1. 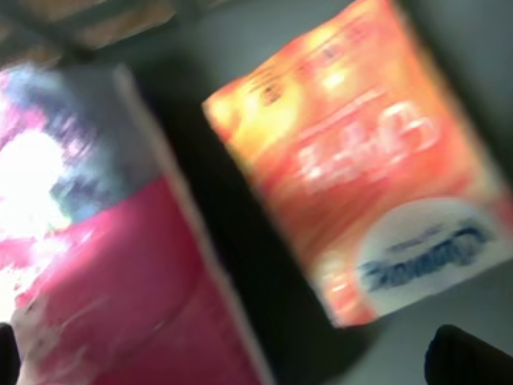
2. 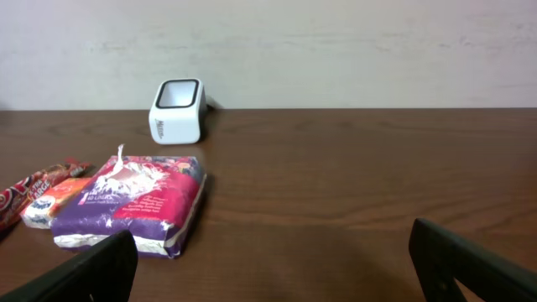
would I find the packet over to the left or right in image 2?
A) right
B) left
B
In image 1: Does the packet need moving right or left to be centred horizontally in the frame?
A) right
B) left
B
